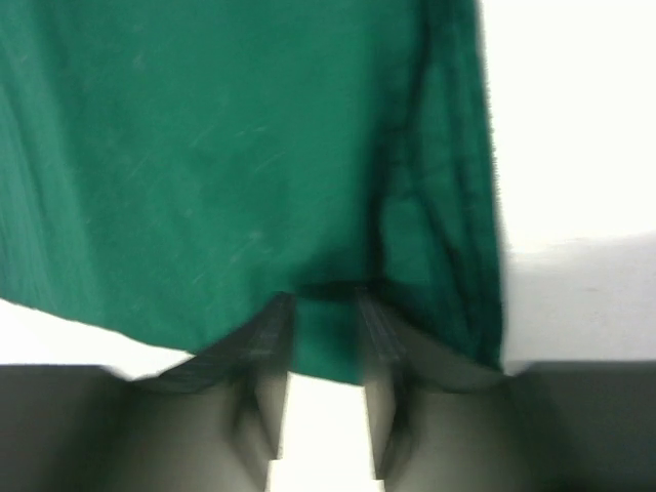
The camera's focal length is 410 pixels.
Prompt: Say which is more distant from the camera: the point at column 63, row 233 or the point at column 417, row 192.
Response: the point at column 63, row 233

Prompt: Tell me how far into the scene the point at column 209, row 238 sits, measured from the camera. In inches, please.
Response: about 7 inches

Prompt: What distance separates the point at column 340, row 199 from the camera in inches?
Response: about 5 inches

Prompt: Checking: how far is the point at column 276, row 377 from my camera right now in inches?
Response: about 4 inches

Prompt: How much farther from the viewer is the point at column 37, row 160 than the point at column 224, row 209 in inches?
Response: about 3 inches

